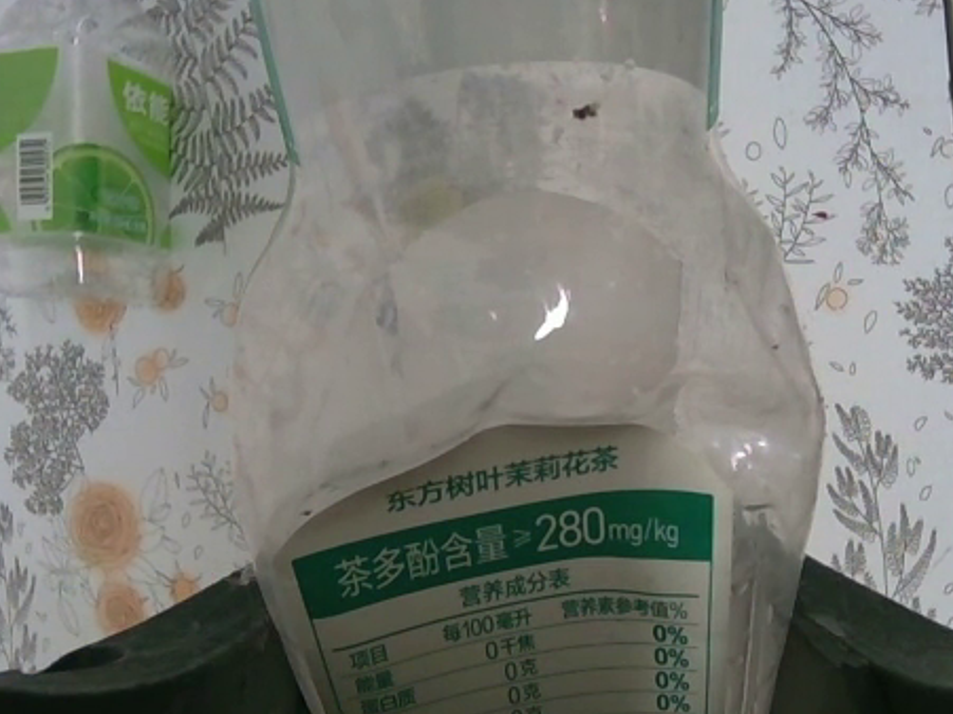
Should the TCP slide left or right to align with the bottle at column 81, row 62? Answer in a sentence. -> The bottle at column 81, row 62 is positioned to the gripper's left.
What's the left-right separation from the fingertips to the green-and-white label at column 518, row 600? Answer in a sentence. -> Compared with the fingertips, the green-and-white label at column 518, row 600 sits off to the side by 0.3 cm left.
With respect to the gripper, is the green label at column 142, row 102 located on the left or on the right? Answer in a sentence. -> For alignment with the green label at column 142, row 102, the direction of travel is left.
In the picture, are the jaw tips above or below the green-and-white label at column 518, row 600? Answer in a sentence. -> The jaw tips appear above the green-and-white label at column 518, row 600 in the picture.
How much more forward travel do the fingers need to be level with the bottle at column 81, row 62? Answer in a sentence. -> The forward distance from the fingertips along the gripper's axis to the bottle at column 81, row 62 is 22.7 cm.
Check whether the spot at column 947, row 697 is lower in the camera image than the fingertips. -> Yes.
